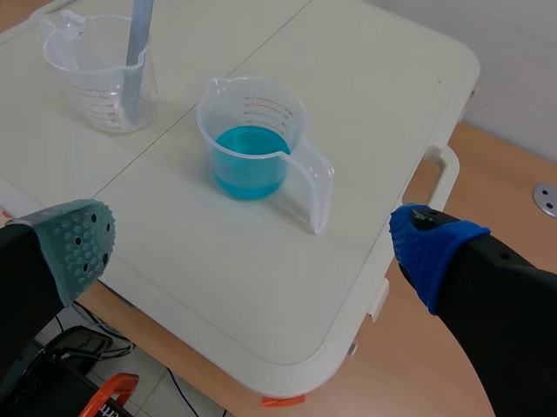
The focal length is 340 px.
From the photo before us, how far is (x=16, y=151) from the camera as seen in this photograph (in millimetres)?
355

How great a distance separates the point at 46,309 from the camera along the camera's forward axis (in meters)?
0.086

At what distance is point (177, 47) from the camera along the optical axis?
0.454 meters

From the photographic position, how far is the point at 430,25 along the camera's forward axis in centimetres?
64.1

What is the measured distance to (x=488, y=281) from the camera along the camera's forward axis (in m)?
0.075

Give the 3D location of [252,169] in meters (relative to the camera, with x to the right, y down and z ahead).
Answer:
(-0.026, -0.031, 0.290)

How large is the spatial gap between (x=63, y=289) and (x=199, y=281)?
0.216 meters

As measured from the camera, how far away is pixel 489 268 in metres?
0.075

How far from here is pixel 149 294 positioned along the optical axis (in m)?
0.291

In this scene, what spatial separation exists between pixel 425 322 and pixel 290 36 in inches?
18.26

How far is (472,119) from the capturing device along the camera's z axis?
0.744 meters

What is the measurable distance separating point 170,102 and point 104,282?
22.1 cm

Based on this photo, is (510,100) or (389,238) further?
(510,100)

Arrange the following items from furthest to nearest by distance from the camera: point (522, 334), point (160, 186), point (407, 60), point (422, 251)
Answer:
point (407, 60) → point (160, 186) → point (422, 251) → point (522, 334)

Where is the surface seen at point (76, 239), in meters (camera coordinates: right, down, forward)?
(-0.057, 0.009, 0.093)

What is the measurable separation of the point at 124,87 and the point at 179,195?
0.365 feet

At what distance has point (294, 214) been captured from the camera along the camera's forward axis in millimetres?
341

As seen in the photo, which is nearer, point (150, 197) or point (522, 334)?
point (522, 334)

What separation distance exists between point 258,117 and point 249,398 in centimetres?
37.4

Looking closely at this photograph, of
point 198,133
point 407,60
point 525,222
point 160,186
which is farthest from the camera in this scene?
point 525,222

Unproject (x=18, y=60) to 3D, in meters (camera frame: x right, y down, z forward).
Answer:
(-0.326, -0.180, 0.413)

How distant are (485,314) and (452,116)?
41.5 cm

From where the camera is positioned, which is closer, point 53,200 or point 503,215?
point 53,200
